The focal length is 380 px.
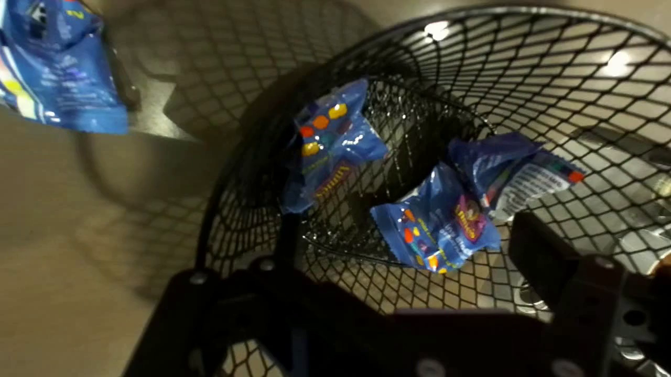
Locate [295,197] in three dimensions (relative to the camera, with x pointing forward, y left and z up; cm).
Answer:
(20.0, 2.2, -0.4)

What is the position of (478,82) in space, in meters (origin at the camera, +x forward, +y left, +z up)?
(0.220, -0.080, 0.061)

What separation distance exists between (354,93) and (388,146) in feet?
0.173

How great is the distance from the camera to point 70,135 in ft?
0.589

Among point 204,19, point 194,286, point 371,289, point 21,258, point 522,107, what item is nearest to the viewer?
point 194,286

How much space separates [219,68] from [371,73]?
0.075 metres

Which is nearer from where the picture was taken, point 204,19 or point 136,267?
point 204,19

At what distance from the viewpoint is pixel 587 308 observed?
0.293ft

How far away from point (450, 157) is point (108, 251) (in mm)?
198

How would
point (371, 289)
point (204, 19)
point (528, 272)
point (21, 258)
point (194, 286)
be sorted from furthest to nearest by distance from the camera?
point (371, 289) > point (21, 258) > point (204, 19) > point (528, 272) > point (194, 286)

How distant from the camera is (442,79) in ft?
0.703

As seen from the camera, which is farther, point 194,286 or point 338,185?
point 338,185

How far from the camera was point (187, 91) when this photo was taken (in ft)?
0.609

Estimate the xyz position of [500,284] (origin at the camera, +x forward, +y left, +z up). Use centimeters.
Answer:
(29.1, -12.3, -7.1)

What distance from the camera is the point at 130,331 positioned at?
234 mm

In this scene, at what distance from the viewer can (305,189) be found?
197mm

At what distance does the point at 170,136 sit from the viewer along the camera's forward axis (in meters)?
0.192

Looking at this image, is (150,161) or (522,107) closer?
(150,161)

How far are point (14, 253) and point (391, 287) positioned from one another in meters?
0.223

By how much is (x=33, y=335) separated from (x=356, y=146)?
0.210 meters

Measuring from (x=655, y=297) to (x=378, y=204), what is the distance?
149 mm

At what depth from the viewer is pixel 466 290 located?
304mm

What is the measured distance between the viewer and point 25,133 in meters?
0.174
